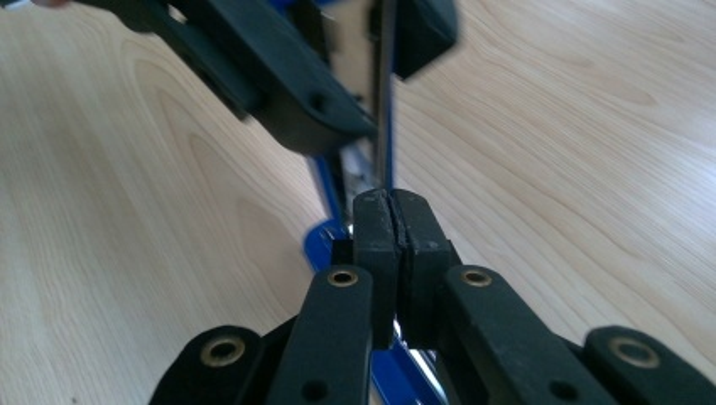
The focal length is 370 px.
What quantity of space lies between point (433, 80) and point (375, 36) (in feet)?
0.526

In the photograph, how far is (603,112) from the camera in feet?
0.692

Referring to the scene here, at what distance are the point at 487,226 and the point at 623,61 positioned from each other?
0.508ft

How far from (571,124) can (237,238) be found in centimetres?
19.4

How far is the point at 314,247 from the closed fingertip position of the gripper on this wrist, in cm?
7.0

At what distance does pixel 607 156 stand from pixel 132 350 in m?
0.252

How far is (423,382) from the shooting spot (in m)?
0.133

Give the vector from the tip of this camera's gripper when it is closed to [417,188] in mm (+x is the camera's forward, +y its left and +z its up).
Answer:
(80, -23, 14)

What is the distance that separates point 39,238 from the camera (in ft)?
0.621

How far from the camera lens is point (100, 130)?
8.85 inches

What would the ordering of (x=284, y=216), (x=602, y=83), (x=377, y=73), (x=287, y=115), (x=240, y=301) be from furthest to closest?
(x=602, y=83), (x=284, y=216), (x=240, y=301), (x=377, y=73), (x=287, y=115)

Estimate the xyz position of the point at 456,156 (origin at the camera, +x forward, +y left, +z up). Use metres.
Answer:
(0.201, -0.054, 0.025)

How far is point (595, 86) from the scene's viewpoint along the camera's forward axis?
22.1 centimetres

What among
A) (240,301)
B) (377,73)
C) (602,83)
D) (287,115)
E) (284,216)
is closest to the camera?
(287,115)

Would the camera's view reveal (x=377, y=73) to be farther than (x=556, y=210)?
No

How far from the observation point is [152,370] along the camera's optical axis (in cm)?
15.5

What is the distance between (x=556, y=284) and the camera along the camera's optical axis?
0.537 ft

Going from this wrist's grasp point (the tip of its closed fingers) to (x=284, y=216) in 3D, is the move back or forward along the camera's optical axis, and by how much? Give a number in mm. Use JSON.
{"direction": "forward", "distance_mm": 75}

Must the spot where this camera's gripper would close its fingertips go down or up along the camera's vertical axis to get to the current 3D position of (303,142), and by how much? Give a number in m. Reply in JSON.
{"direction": "up", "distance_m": 0.018}

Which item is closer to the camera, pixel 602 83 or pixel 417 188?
pixel 417 188

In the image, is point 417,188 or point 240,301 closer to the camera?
point 240,301

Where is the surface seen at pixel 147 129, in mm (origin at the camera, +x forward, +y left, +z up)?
(223, 128, 45)

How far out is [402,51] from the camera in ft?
0.272

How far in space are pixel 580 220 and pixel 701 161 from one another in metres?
0.079

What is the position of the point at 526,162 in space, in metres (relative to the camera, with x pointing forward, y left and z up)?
(0.196, -0.090, 0.021)

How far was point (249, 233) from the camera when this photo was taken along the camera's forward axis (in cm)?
18.4
